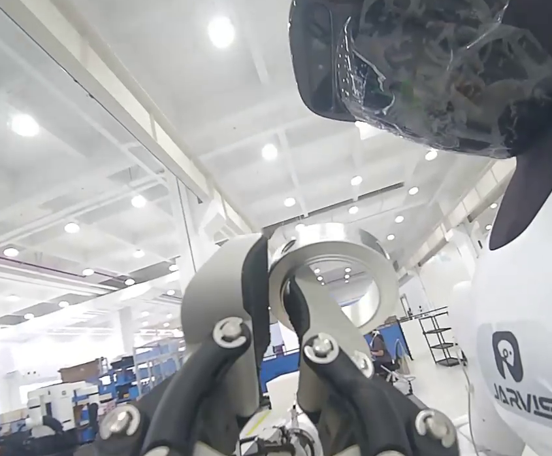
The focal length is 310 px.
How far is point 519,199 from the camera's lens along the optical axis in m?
0.228

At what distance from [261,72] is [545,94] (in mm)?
4150

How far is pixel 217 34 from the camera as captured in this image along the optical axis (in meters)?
3.547

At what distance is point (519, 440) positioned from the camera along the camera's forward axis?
1.363 feet

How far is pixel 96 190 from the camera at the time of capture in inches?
188.59

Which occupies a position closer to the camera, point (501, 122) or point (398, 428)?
point (398, 428)

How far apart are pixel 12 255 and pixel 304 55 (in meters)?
7.298

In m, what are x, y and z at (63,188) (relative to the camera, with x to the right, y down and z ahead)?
(-2.958, -0.553, 4.362)

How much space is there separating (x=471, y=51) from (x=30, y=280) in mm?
7963

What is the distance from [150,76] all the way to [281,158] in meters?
2.422

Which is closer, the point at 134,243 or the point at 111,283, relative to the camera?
the point at 134,243

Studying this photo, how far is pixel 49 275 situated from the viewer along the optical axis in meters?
6.270

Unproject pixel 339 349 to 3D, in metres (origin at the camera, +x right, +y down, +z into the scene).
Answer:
(0.017, 0.033, 0.082)

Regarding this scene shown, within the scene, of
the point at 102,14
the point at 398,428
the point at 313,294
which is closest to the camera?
the point at 398,428

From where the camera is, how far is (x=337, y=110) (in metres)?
0.320

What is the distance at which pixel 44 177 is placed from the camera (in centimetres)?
432.7

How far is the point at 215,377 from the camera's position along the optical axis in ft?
0.248
